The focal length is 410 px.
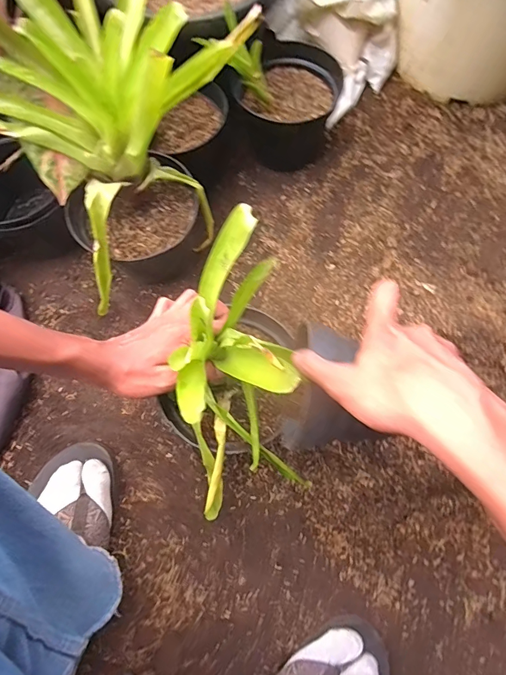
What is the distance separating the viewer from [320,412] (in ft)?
1.811

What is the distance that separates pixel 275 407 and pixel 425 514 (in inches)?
9.65

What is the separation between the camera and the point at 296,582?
0.529 metres

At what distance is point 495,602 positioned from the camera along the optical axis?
527mm

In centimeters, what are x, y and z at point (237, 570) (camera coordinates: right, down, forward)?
(-2.0, 30.3, 52.9)

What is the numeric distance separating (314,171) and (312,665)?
0.718 metres

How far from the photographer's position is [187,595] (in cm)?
51.6

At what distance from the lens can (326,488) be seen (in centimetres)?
53.5

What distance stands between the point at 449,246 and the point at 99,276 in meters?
0.551

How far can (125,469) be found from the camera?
0.561 m

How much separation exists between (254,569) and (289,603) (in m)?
0.060

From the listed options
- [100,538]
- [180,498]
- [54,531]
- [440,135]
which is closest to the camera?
[54,531]

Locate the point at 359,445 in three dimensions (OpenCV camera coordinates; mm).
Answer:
(136, 138, 521)

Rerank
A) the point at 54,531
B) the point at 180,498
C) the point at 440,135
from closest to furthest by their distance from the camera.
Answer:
the point at 54,531, the point at 180,498, the point at 440,135

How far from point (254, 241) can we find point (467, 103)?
50.2 centimetres

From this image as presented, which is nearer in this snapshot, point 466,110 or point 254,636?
point 254,636

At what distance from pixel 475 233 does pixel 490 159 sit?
0.172m

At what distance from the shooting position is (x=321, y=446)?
1.799 feet

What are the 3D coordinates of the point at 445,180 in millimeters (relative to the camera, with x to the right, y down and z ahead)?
(341, -278, 722)

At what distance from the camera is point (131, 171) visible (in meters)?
0.496

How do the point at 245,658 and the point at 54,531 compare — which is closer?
the point at 54,531

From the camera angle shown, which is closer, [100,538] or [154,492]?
[100,538]

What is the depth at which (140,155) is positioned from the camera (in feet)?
1.571
